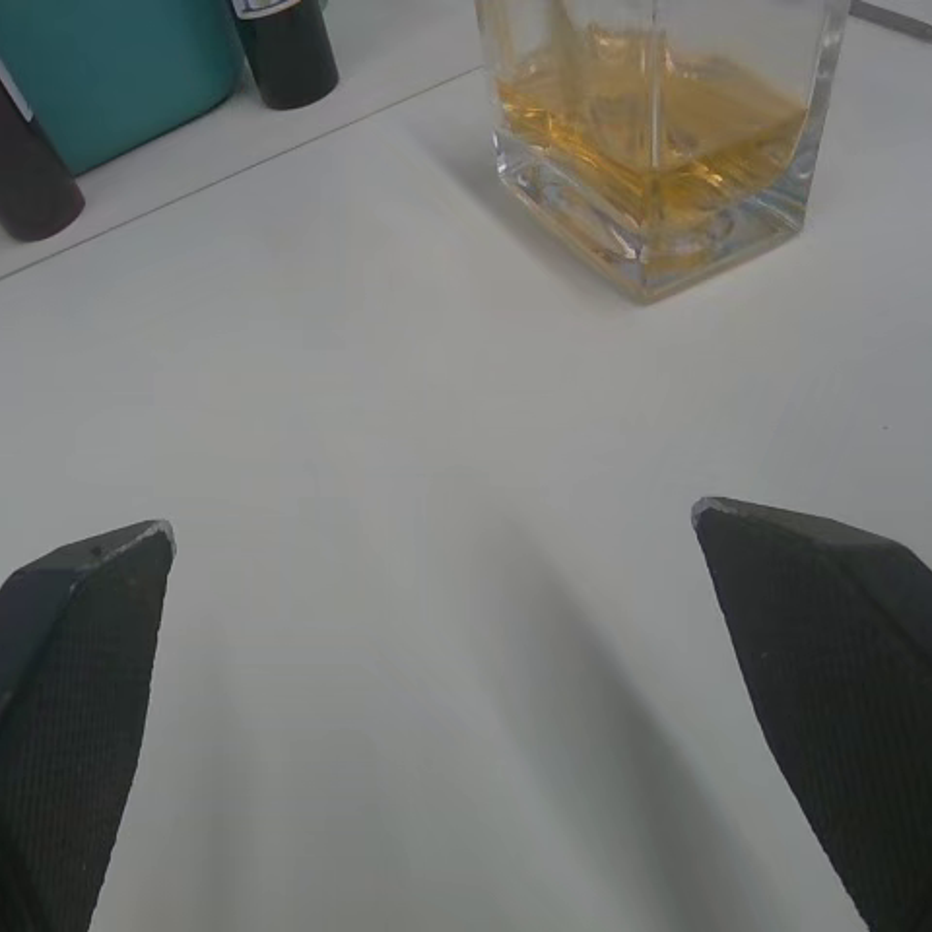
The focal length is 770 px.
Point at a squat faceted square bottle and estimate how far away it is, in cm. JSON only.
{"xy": [661, 121], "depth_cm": 18.3}
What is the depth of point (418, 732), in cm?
14.4
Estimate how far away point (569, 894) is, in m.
0.12
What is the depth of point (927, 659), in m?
0.06
